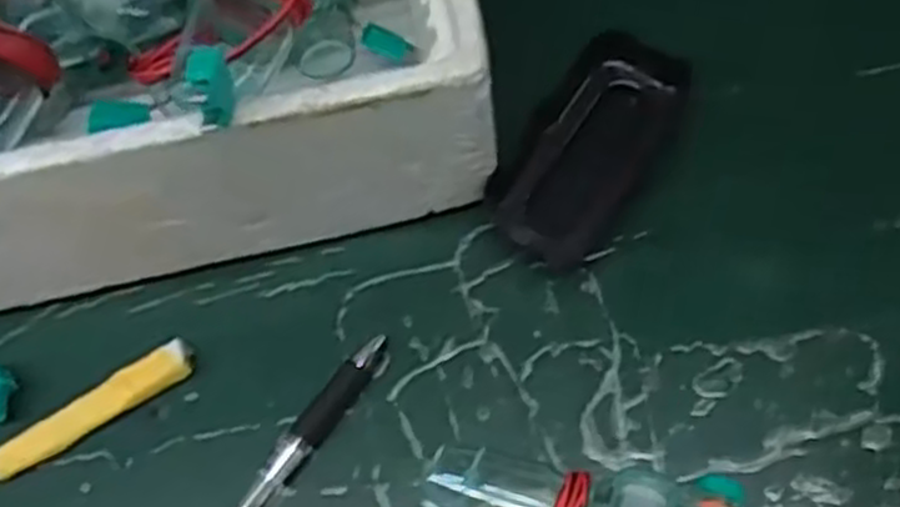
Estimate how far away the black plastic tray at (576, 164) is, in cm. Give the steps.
Opposite edges: (658, 48), (524, 249)
Actual size ≈ 10.8 cm
Size in pixels = sqrt((658 - 524)^2 + (249 - 48)^2) = 242 px
Focal length ≈ 910 px
Distance from the camera = focal length * actual size / size in pixels = 910 * 10.8 / 242 = 40.6 cm
